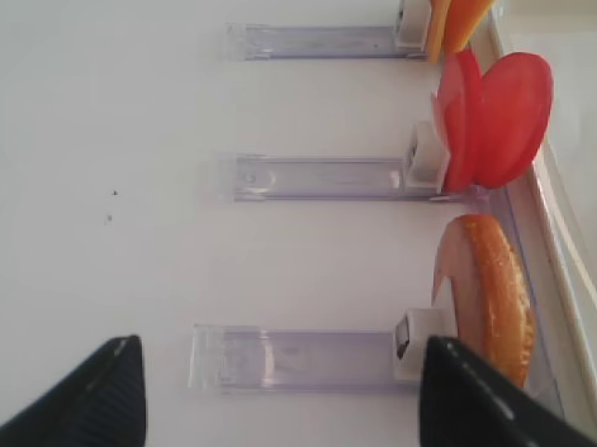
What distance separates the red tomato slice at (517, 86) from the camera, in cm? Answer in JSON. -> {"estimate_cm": 34.7}
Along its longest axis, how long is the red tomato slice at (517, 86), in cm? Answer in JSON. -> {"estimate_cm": 7.4}
